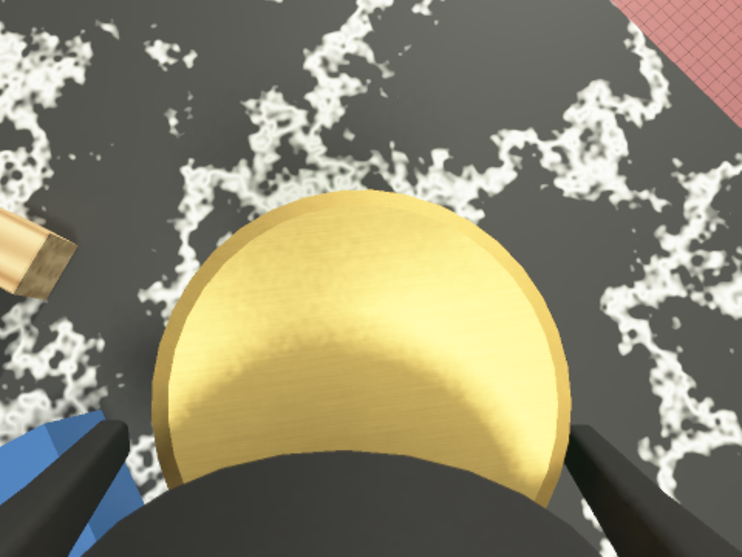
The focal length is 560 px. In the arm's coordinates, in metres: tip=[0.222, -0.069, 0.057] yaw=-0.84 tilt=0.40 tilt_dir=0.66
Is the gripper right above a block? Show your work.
Block: at (16, 254)
Going straight down, the gripper lands at: (339, 404)
Error right in the picture: about -0.106 m
Error up in the picture: about 0.049 m
Picture right, in the arm's axes = (cos(yaw), sin(yaw)) = (cos(-0.84), sin(-0.84)) = (0.667, -0.745)
Picture up, in the arm's axes = (-sin(yaw), cos(yaw)) = (0.745, 0.667)
Move = error right * picture right + error up * picture up = -0.106 * (0.667, -0.745) + 0.049 * (0.745, 0.667) = (-0.034, 0.112) m
Goal = tip + move = (0.222, -0.069) + (-0.034, 0.112) = (0.188, 0.043) m
Length of the move = sqrt((-0.034)^2 + 0.112^2) = 0.117 m
Lined up (within 0.02 m)? 0.117 >= 0.02, so no
